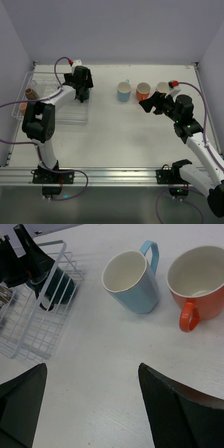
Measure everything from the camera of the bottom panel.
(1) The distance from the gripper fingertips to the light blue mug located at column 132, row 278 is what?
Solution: 25.0 cm
